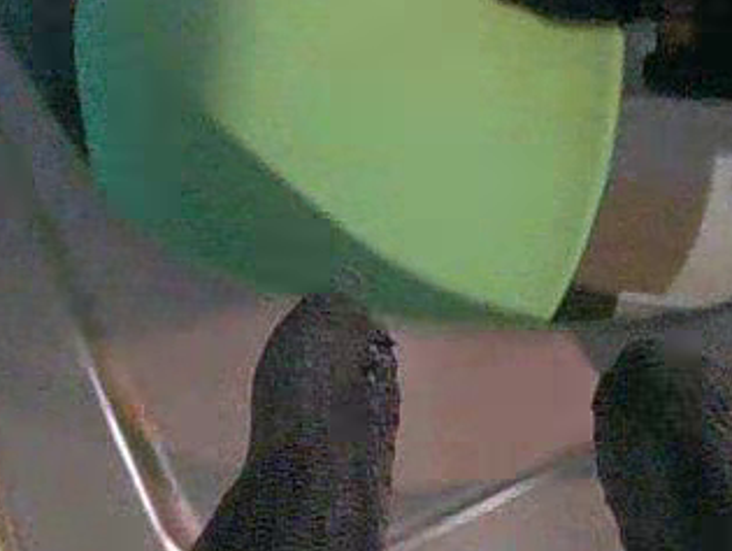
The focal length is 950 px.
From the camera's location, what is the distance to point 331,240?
0.942ft

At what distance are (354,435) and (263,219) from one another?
21.7 centimetres

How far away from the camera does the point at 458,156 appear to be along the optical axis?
269 mm

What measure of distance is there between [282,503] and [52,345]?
10.8 centimetres

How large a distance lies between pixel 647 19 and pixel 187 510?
0.165 m

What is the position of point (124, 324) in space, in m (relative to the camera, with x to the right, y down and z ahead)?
(-0.043, 0.009, 0.169)

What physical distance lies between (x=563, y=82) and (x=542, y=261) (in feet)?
0.163

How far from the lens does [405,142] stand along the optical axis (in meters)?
0.274

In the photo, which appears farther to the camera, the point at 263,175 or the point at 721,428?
the point at 263,175

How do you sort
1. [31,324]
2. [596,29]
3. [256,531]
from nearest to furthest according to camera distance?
[256,531], [31,324], [596,29]

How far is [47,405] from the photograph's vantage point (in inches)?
6.07

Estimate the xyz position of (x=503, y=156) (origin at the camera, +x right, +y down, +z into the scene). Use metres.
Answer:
(0.038, -0.032, 0.264)

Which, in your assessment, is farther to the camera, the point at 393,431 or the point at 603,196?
the point at 603,196

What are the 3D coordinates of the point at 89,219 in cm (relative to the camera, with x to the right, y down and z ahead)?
(-5.6, -1.1, 19.4)

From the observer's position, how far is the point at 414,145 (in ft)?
0.895

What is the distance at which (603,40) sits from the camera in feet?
0.795

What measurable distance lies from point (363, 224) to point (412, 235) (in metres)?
0.015

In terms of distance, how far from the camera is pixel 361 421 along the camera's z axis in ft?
0.272

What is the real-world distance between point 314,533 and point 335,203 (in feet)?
0.725

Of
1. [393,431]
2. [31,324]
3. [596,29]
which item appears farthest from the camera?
[596,29]

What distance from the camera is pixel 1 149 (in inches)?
8.50

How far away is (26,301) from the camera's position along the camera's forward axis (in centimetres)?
17.5

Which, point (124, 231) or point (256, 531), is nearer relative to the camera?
point (256, 531)
